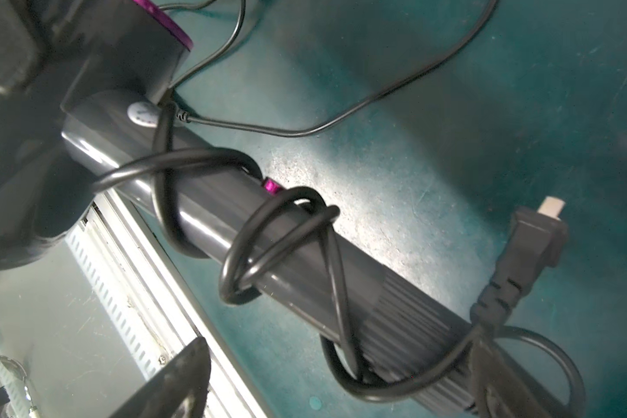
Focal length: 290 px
the handle at (360,295) alignment move from the tool axis (millimeters; positive means left and up): -8, +10
tool tip to the handle at (360,295) along axis (millimeters): 14
